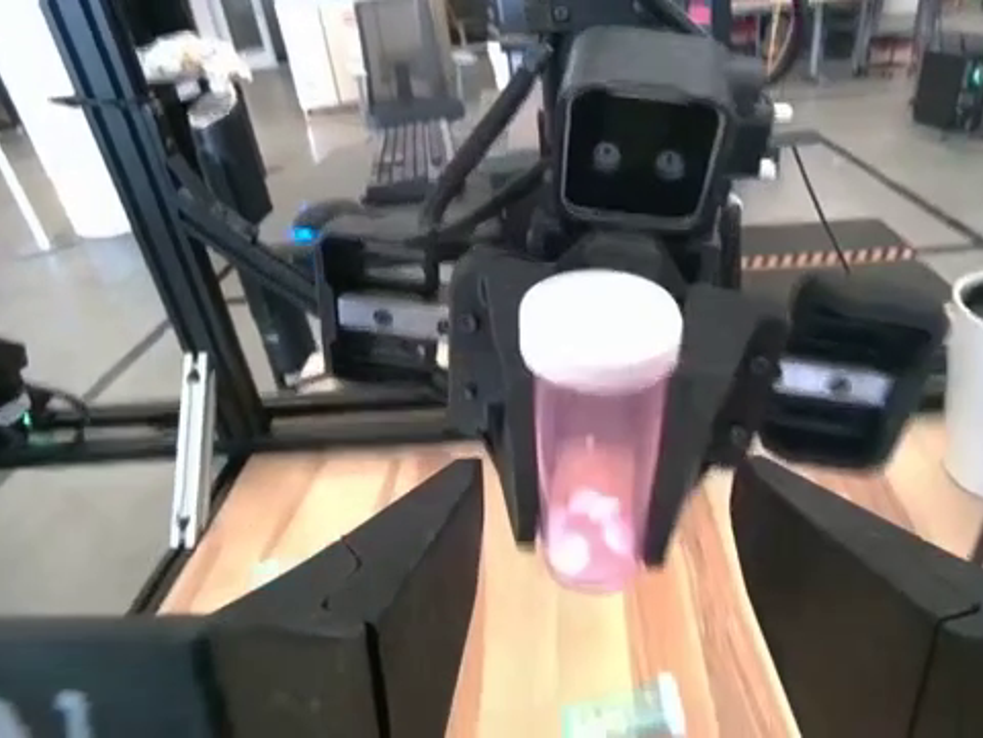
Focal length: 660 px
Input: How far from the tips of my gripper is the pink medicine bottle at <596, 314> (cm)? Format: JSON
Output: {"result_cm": 3}
